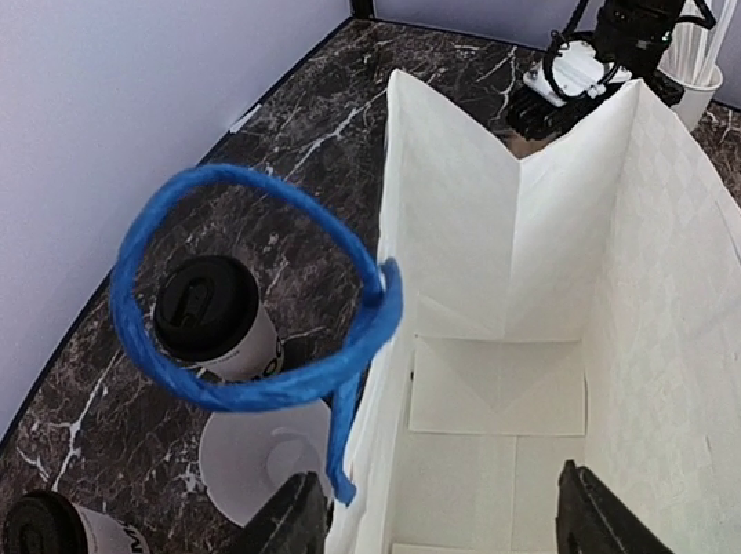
- If I slice the image with a vertical cut through the gripper, which piece, left or right, would contain the black lid seen at (210, 298)? Return JSON.
- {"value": "left"}
- As seen from the camera, a string stretched from the gripper to the black-lidded white cup seen at (102, 546) would run in which direction, left or right? Return JSON.
- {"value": "left"}
- To slide the black-lidded white cup seen at (102, 546) toward the centre of the photo, which side of it should I push, left or right? Return JSON.
- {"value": "left"}
- Treating the picture as a map oriented with south at the top, which is further south: the black lid seen at (210, 298) or the black-lidded white cup seen at (102, 546)? Return JSON.
- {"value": "the black lid"}
